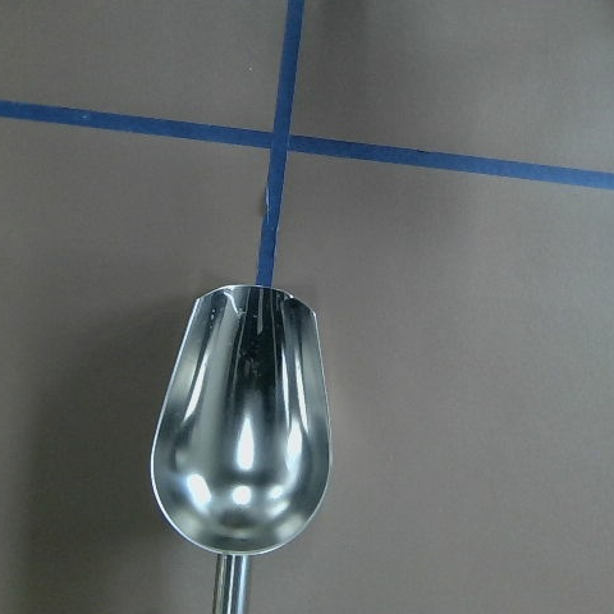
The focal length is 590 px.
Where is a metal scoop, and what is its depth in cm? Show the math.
Location: (241, 450)
Endpoints: (152, 449), (330, 449)
Size in pixels = 330 − 152 = 178 px
Physical size ≈ 9.8 cm
Distance = focal length × physical size / size in pixels = 590 × 9.8 / 178 = 32.5 cm
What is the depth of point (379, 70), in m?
0.364
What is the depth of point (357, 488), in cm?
36.3
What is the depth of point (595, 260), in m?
0.369
